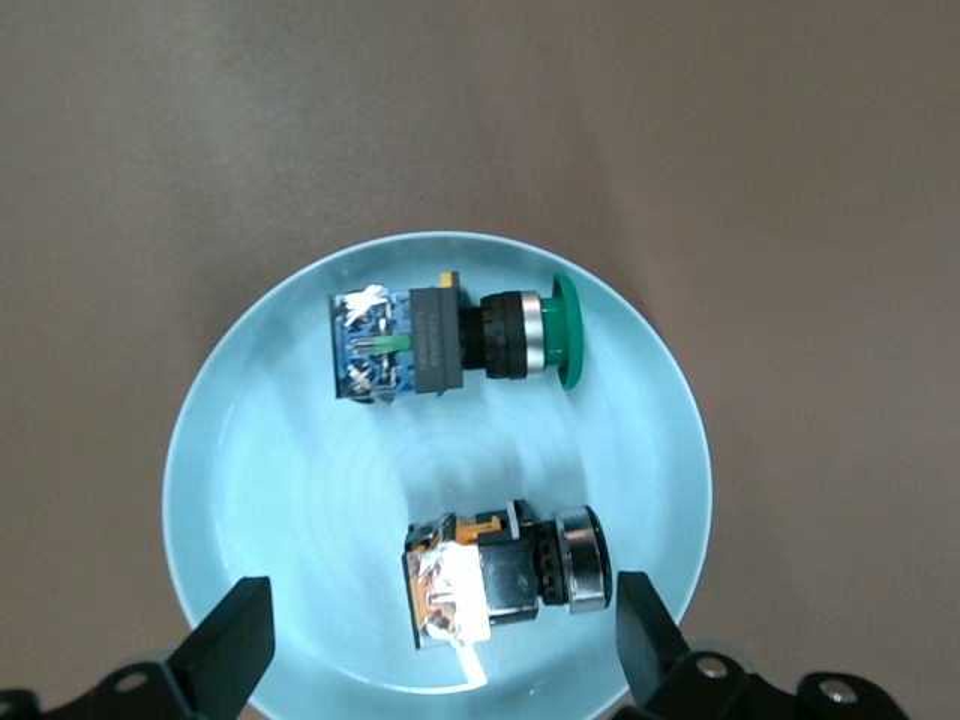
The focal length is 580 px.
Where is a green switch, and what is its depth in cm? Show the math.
Location: (450, 341)
Opposite edges: (334, 342), (583, 325)
Apparent size = √((583 − 334)² + (342 − 325)²) = 250 px
Actual size ≈ 7.6 cm
Distance = focal length × actual size / apparent size = 580 × 7.6 / 250 = 17.6 cm
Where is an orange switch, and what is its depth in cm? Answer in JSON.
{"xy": [501, 579], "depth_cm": 18.5}
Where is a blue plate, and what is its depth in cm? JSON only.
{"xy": [225, 495], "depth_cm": 20.1}
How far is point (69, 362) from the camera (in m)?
0.20
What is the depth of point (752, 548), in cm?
22.3
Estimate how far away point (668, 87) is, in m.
0.21
